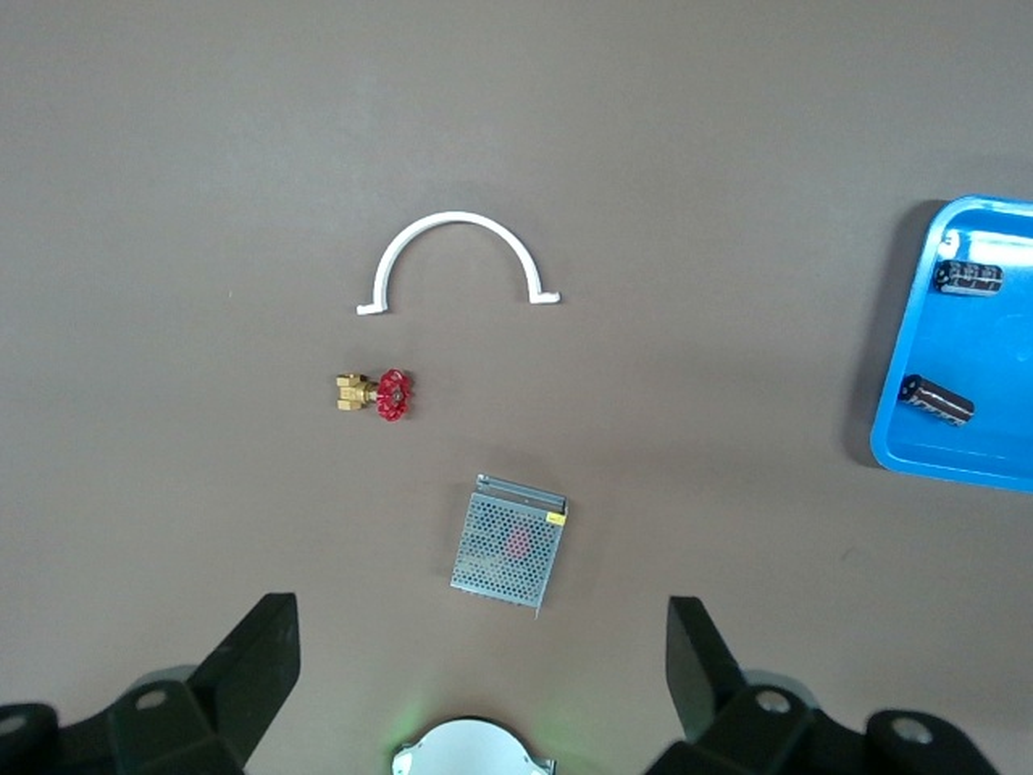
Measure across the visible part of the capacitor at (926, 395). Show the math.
Real size ≈ 6.8 cm
Opposite edges: (903, 384), (970, 416)
Size in the image = √((970 - 903)² + (416 - 384)²) = 74 px
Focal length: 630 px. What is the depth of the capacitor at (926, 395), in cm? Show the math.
Distance from the camera = focal length × real size / size in the image = 630 × 6.8 / 74 = 57.9 cm
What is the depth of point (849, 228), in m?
0.596
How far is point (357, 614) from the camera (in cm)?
71.8
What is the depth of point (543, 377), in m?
0.645
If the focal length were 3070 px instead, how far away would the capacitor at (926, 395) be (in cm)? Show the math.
Distance from the camera = focal length × real size / size in the image = 3070 × 6.8 / 74 = 282.1 cm
